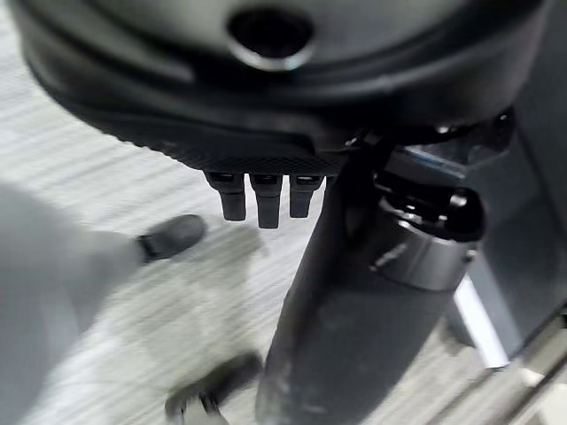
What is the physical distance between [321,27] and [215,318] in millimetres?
605

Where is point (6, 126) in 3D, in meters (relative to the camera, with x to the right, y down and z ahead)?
(-0.531, -0.178, 0.480)

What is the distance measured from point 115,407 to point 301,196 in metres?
0.635

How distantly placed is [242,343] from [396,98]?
0.619m

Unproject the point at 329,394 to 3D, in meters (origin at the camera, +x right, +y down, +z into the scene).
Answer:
(0.011, 0.056, 0.088)

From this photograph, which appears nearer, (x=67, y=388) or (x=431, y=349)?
(x=67, y=388)

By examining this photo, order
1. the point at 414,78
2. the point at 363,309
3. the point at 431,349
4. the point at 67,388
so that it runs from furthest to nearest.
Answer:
the point at 431,349, the point at 67,388, the point at 363,309, the point at 414,78

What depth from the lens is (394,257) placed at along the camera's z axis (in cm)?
6.3

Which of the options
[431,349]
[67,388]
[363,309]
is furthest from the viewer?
[431,349]

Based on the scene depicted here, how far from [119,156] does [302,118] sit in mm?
607

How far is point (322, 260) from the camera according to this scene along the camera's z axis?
2.98 inches

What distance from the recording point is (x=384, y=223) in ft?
0.203

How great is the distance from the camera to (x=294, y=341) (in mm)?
90

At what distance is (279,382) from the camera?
0.325 ft

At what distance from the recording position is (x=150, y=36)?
44 millimetres

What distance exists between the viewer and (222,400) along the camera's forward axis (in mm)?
546

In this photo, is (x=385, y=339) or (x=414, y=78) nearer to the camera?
(x=414, y=78)

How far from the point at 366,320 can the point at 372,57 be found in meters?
0.061

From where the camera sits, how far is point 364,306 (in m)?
0.071

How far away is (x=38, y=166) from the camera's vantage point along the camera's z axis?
492 mm

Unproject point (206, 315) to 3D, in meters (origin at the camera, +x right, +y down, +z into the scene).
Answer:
(-0.189, 0.196, 0.568)

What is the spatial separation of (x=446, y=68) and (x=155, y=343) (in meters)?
0.640

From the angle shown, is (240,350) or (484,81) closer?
(484,81)
